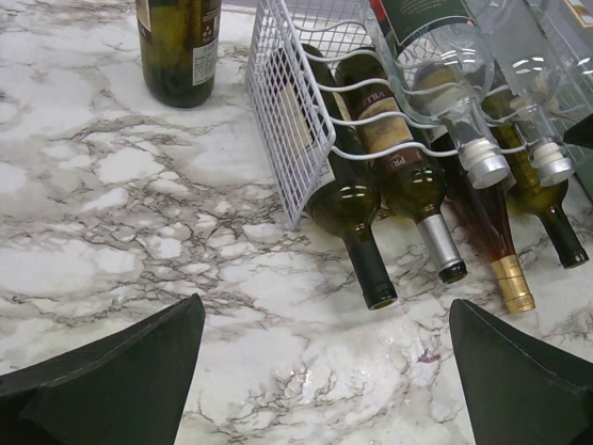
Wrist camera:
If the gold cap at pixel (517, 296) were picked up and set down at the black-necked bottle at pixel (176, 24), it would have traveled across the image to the left.
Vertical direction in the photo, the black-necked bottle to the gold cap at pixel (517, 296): down.
